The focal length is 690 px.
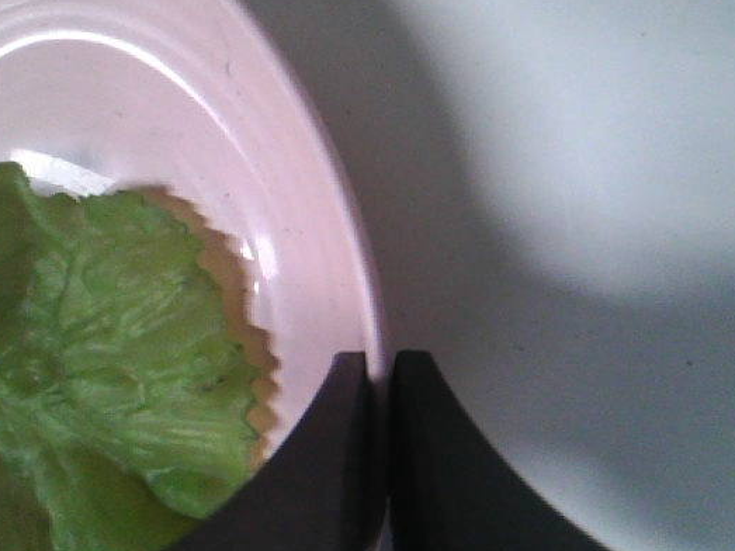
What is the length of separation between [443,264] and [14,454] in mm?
110

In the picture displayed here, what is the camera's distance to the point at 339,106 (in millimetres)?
164

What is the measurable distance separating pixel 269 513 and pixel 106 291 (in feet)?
0.34

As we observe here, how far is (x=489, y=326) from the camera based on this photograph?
0.508 feet

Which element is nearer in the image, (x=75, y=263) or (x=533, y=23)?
(x=533, y=23)

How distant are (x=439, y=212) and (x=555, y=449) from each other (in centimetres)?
5.7

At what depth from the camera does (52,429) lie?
16.8cm

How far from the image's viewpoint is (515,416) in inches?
6.11

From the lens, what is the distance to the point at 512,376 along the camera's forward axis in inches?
6.07

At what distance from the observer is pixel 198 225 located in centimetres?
16.1

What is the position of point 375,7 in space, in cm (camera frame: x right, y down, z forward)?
(0.2, -6.1, 15.7)

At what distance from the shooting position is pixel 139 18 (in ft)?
0.51

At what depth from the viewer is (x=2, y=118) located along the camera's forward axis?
0.593ft

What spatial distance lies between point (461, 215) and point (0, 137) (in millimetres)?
121

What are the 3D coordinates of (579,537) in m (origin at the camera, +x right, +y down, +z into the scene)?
(0.021, 0.025, 0.069)

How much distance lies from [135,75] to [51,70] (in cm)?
2.3

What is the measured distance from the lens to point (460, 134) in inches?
5.99

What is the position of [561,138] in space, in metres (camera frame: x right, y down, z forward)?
(0.040, -0.028, 0.142)

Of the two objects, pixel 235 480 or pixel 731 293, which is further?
pixel 235 480

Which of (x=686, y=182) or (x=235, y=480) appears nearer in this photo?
(x=686, y=182)

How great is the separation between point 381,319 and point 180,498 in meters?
0.06
